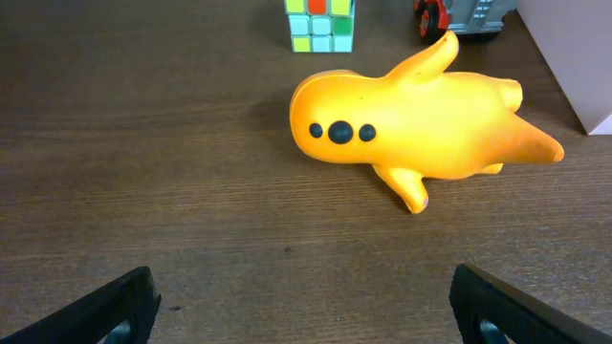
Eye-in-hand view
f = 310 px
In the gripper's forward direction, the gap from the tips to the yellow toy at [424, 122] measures 9.8 cm.
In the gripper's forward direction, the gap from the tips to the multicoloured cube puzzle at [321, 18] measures 23.1 cm.
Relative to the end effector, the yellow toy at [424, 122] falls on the right.
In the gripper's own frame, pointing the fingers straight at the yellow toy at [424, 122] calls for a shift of 6.5 cm to the right and 2.1 cm up.
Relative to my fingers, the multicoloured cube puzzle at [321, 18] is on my right.
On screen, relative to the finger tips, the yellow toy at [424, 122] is higher.
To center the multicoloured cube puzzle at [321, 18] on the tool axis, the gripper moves 1.2 cm to the right and 7.4 cm up.
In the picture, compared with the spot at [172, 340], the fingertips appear higher.
